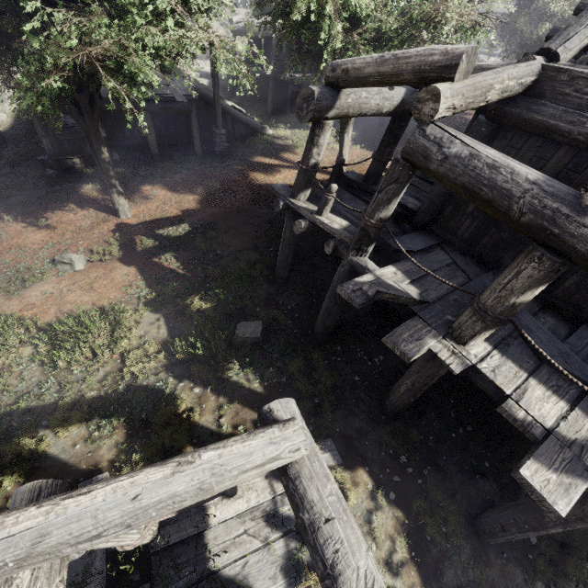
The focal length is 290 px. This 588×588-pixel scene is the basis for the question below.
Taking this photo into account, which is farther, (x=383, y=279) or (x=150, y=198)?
(x=150, y=198)

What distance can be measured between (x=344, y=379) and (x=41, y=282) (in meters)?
9.08

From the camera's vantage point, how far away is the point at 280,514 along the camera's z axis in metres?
4.79

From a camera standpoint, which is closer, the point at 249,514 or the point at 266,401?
the point at 249,514

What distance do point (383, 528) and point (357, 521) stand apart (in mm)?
429

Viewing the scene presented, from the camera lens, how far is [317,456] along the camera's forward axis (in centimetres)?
335

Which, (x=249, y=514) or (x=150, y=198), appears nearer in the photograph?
(x=249, y=514)

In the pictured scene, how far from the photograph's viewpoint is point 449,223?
619 cm

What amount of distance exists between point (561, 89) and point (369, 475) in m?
6.80

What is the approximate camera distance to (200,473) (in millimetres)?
2562

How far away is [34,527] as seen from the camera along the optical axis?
80.1 inches

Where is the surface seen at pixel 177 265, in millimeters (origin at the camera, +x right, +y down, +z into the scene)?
(-3746, -903, 9477)

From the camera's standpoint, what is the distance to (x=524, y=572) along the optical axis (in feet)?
16.6

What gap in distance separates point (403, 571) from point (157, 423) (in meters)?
4.92

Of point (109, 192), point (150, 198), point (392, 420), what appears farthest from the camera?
point (150, 198)

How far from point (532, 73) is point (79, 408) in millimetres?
9726

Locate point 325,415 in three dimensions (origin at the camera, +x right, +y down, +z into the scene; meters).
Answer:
(0.63, 2.44, 5.89)

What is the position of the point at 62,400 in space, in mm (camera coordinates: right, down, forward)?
(-4892, 2238, 6199)

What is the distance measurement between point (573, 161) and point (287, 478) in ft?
19.5

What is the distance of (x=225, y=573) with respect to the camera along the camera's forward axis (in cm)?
424

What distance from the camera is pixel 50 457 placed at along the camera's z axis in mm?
5398

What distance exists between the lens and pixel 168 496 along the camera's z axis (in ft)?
7.89

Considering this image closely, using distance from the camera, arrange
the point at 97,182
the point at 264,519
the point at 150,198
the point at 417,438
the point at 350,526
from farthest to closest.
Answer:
the point at 97,182 > the point at 150,198 > the point at 417,438 > the point at 264,519 > the point at 350,526
